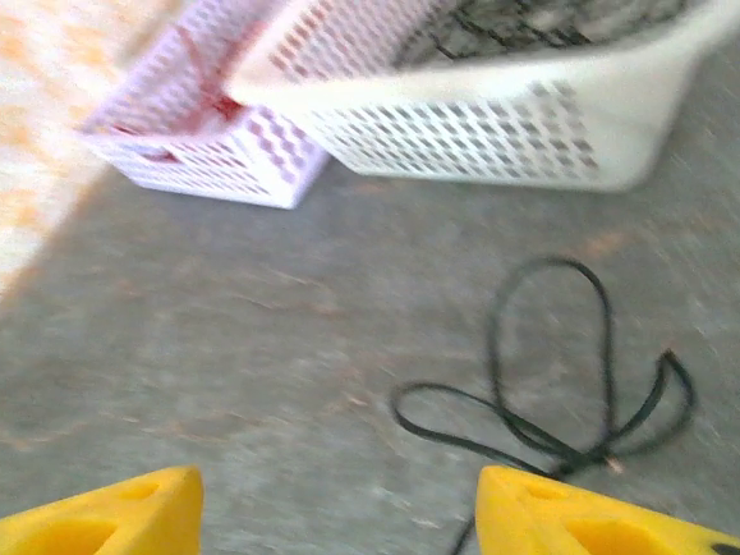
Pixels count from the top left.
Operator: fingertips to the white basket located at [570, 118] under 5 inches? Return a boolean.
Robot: False
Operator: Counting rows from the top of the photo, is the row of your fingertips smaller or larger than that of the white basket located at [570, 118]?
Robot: Larger
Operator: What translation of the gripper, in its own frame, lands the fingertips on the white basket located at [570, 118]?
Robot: 3.8 inches to the right, 2.0 inches up and 6.1 inches forward
